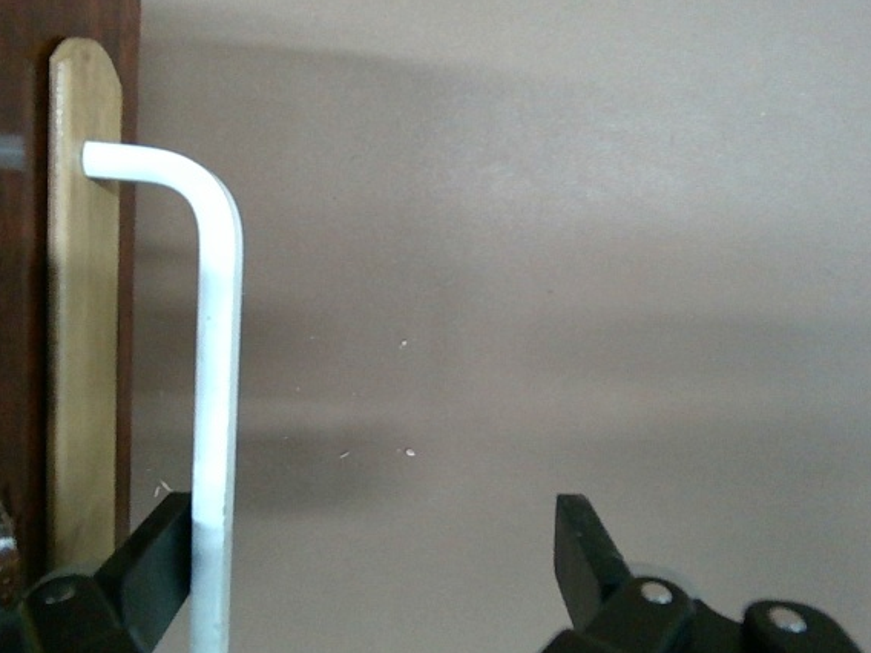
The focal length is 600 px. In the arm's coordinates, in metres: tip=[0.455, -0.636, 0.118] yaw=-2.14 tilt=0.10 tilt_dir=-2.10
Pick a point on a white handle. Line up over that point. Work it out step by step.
White handle: pixel (112, 161)
Going straight down, the gripper lands at: (372, 416)
Offset right in the picture ≈ -0.057 m
Offset up in the picture ≈ 0.099 m
Picture right, in the arm's axes = (cos(yaw), sin(yaw)) = (cos(-2.14), sin(-2.14)) = (-0.539, -0.842)
Picture up, in the arm's axes = (-sin(yaw), cos(yaw)) = (0.842, -0.539)
Move = offset right · picture right + offset up · picture up = -0.057 · (-0.539, -0.842) + 0.099 · (0.842, -0.539) = (0.114, -0.005) m
Goal = tip + move = (0.455, -0.636) + (0.114, -0.005) = (0.569, -0.641) m
Length of the move = √(0.114² + (-0.005)²) = 0.114 m
Already lined up (within 0.02 m)? 0.114 ≥ 0.02, so no
